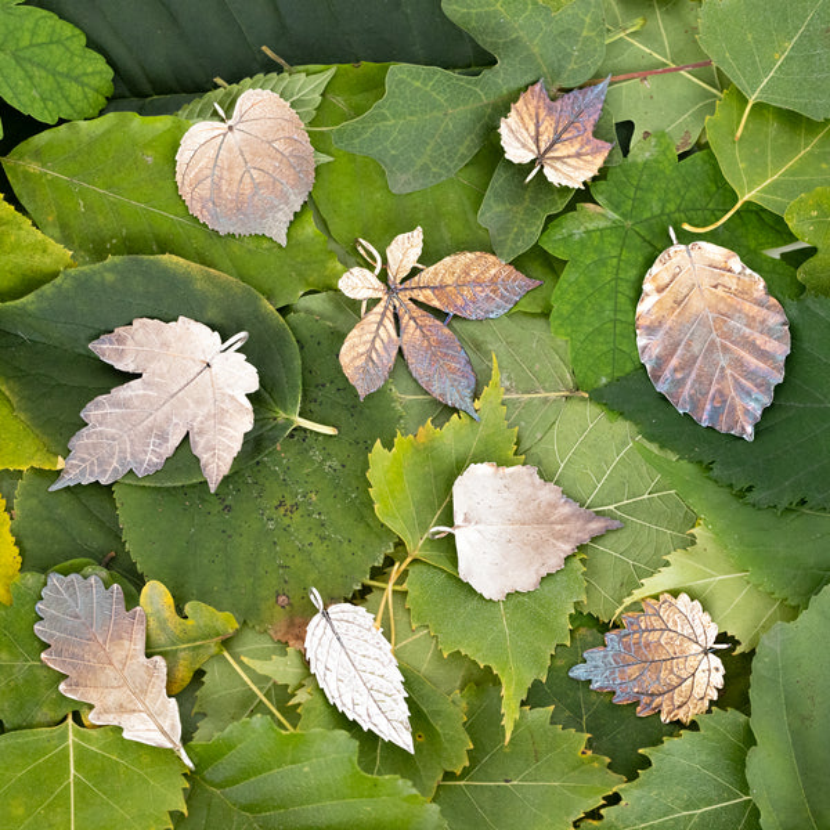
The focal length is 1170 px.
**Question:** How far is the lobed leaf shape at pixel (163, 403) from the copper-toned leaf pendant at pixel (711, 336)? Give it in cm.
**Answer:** 11.1 centimetres

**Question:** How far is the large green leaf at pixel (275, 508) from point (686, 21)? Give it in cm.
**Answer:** 13.1 centimetres

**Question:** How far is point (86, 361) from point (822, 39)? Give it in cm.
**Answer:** 15.8 centimetres

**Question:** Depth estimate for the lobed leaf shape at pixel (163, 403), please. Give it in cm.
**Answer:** 23.5 centimetres

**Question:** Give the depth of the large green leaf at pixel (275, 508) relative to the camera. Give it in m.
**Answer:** 0.241 metres

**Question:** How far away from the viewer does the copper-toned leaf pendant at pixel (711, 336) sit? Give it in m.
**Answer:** 0.236 metres

